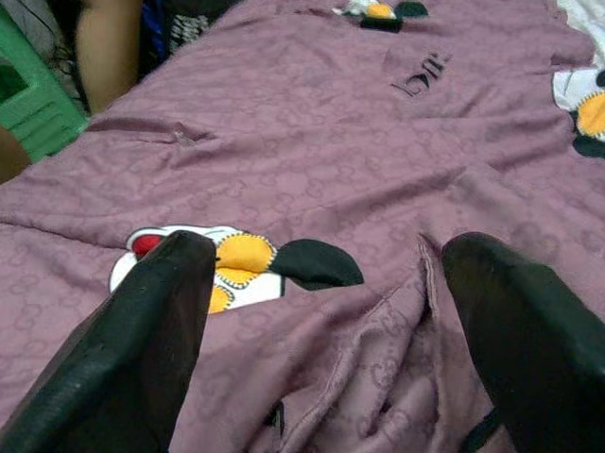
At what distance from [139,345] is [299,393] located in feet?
0.284

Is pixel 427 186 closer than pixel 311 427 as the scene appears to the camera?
No

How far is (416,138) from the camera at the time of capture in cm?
30.1

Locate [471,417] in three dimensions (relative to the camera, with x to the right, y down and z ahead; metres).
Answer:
(0.056, 0.065, 0.127)

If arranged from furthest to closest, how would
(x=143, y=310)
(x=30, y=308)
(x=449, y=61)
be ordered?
1. (x=449, y=61)
2. (x=30, y=308)
3. (x=143, y=310)

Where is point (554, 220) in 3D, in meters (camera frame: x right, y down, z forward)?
(0.098, -0.001, 0.149)

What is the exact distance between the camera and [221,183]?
280mm

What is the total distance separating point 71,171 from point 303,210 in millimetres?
210

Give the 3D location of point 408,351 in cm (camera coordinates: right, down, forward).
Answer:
(3.8, 4.6, 13.6)

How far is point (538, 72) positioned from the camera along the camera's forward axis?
1.207 ft

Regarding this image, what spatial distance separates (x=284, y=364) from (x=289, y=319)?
0.078ft

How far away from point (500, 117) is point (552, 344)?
0.296 metres

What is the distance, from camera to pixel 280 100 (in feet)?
1.246

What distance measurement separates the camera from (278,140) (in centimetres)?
31.7

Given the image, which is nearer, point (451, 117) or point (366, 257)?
point (366, 257)

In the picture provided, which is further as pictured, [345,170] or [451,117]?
[451,117]

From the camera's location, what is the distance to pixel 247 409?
0.395 ft

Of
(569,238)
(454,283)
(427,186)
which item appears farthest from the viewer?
(427,186)

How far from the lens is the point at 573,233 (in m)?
0.146

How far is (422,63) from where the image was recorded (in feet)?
1.315

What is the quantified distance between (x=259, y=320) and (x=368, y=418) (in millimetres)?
55

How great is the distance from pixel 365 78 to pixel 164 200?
0.789ft

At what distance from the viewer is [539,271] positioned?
0.237 ft
